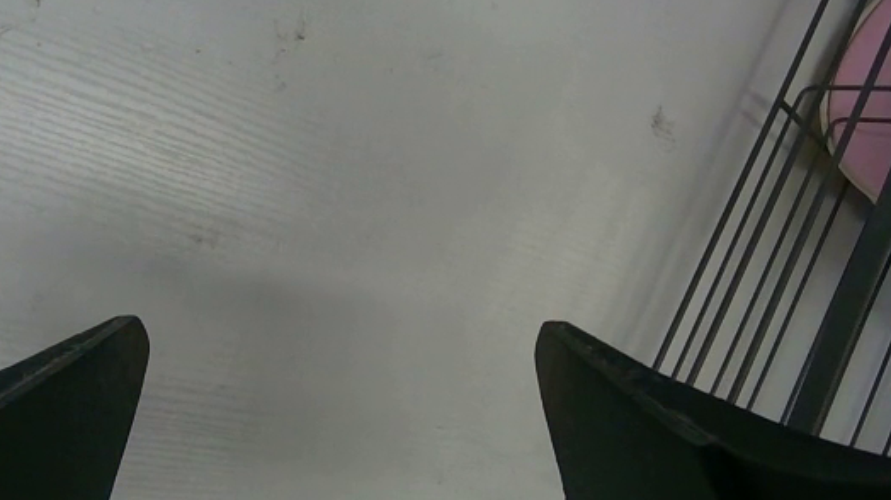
(1) How far forward until the jaws are level with the pink plate @ (873, 147), in inches? Roughly is fine.
Solution: 8 inches
(2) The pink plate @ (873, 147) is on the left or the right of the end effector?
Solution: right
